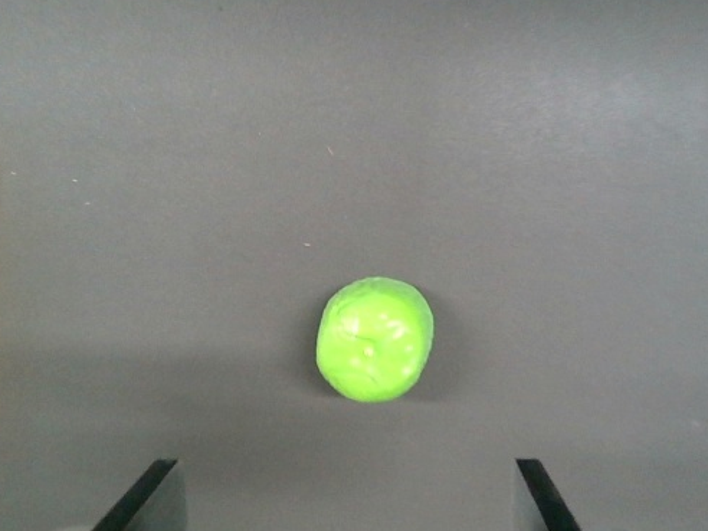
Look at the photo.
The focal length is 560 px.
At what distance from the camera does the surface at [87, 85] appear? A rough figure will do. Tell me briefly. Maybe 38 cm.
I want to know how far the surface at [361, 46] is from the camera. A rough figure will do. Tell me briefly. Depth: 36 cm.
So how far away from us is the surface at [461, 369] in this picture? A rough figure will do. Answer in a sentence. I'd estimate 38 cm.
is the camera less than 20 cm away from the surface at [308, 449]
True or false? false
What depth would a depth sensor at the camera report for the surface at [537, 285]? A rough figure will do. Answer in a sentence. That's 37 cm.
